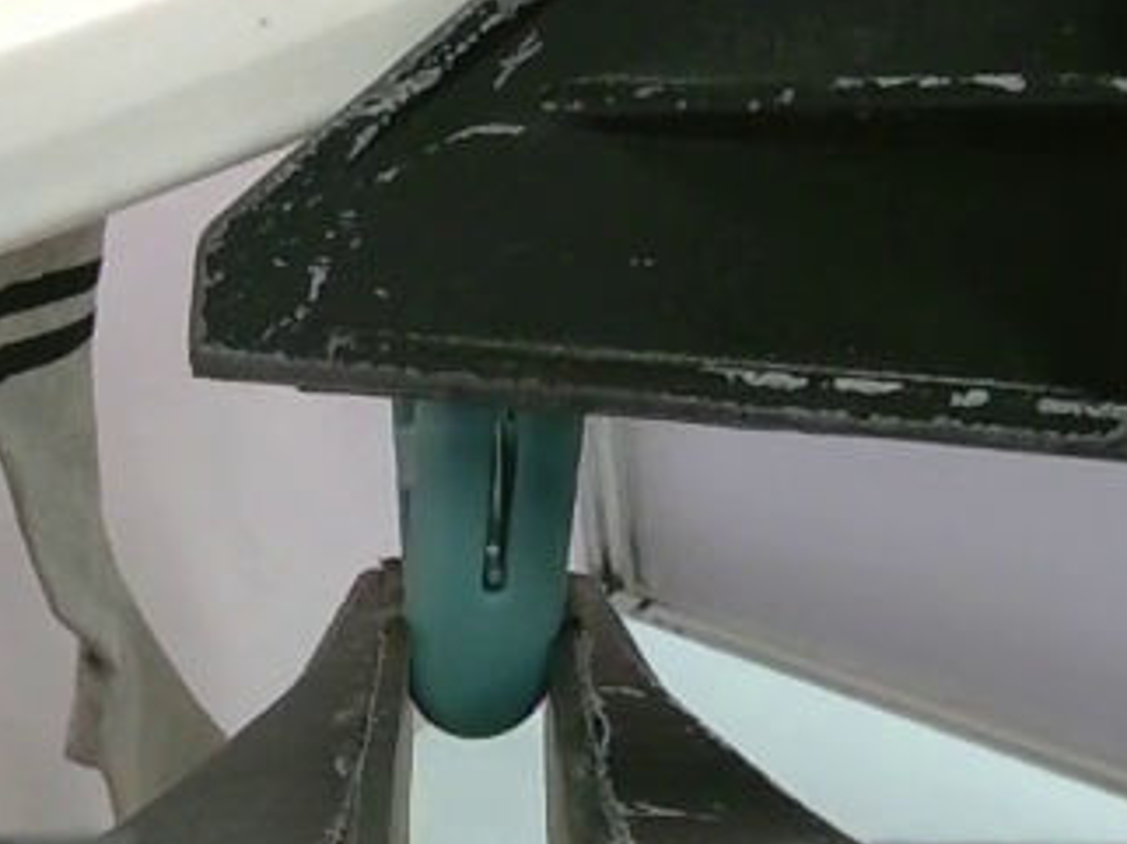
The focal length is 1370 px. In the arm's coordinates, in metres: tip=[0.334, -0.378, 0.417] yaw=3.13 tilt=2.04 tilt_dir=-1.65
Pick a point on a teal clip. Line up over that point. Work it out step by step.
Teal clip: pixel (488, 579)
Where the gripper would land: (485, 607)
Offset right in the picture ≈ 0.002 m
Offset up in the picture ≈ -0.021 m (measured in the arm's xy plane; from this camera angle, the point appears above the landing spot)
Picture right, in the arm's axes = (cos(yaw), sin(yaw)) = (cos(3.13), sin(3.13)) = (-1.000, 0.012)
Picture up, in the arm's axes = (-sin(yaw), cos(yaw)) = (-0.012, -1.000)
Move = offset right × picture right + offset up × picture up = 0.002 × (-1.000, 0.012) + (-0.021) × (-0.012, -1.000) = (-0.002, 0.021) m
New position = tip + move = (0.334, -0.378) + (-0.002, 0.021) = (0.332, -0.357) m
Length of the move = √((-0.002)² + 0.021²) = 0.021 m
Already lined up (within 0.02 m)? 0.021 ≥ 0.02, so no
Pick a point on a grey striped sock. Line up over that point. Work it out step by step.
Grey striped sock: pixel (54, 467)
Where the gripper would land: (485, 607)
Offset right in the picture ≈ -0.144 m
Offset up in the picture ≈ 0.245 m
Picture right, in the arm's axes = (cos(yaw), sin(yaw)) = (cos(3.13), sin(3.13)) = (-1.000, 0.012)
Picture up, in the arm's axes = (-sin(yaw), cos(yaw)) = (-0.012, -1.000)
Move = offset right × picture right + offset up × picture up = -0.144 × (-1.000, 0.012) + 0.245 × (-0.012, -1.000) = (0.141, -0.247) m
New position = tip + move = (0.334, -0.378) + (0.141, -0.247) = (0.475, -0.625) m
Length of the move = √(0.141² + (-0.247)²) = 0.284 m
Already lined up (within 0.02 m)? 0.284 ≥ 0.02, so no
